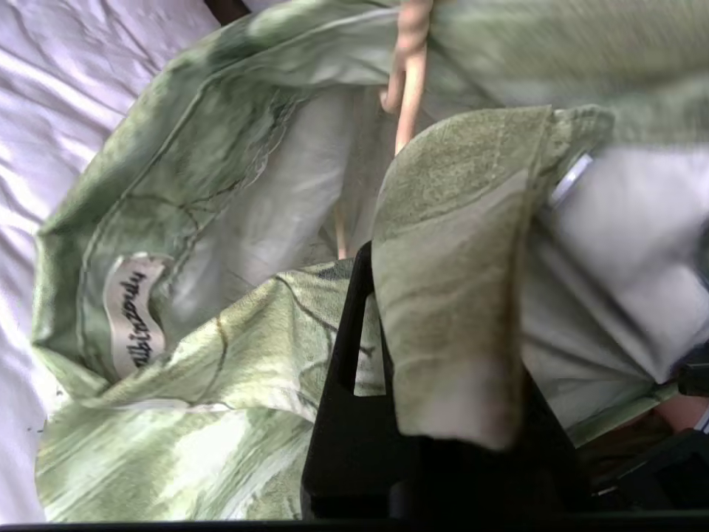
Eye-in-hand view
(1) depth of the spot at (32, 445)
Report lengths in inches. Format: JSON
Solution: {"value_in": 12.7}
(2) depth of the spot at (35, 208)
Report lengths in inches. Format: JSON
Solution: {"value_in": 16.9}
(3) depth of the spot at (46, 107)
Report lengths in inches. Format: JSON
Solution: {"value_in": 19.6}
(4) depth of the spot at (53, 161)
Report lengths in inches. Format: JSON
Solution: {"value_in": 18.3}
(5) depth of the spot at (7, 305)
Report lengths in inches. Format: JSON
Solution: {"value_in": 14.5}
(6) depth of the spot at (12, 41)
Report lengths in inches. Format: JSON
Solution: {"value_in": 20.8}
